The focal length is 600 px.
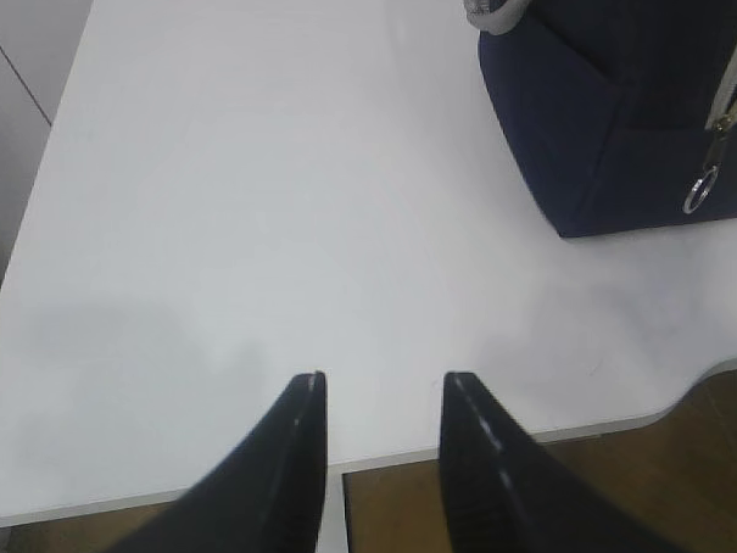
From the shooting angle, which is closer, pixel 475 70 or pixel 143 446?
pixel 143 446

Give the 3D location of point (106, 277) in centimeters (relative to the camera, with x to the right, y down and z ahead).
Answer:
(-18.7, 0.0, 43.3)

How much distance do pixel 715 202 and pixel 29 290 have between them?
0.47 meters

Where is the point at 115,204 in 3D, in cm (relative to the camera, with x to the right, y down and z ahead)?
(-19.9, -5.7, 47.5)

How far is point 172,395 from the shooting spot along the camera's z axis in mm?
376

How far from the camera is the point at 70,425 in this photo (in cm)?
37.1

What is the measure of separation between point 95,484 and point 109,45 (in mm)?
449

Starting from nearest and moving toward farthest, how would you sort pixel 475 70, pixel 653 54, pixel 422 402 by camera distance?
pixel 653 54, pixel 422 402, pixel 475 70

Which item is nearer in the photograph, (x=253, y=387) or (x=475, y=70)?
(x=253, y=387)

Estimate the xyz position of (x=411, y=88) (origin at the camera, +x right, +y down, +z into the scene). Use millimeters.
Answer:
(38, -166, 525)

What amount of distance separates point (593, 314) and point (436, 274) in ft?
0.34

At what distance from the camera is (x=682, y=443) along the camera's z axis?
3.309ft

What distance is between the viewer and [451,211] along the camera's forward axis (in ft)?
1.44

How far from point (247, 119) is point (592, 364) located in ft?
1.13

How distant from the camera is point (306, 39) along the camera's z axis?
582 mm

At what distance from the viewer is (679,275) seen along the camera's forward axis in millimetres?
386

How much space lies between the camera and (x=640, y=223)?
396mm

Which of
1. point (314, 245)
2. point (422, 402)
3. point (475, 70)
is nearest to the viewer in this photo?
point (422, 402)

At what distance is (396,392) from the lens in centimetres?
36.4

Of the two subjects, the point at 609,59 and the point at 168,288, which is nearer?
the point at 609,59

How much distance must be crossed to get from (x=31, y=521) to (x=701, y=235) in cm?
45.0

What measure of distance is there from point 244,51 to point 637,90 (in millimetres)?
395

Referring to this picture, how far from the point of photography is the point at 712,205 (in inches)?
15.34
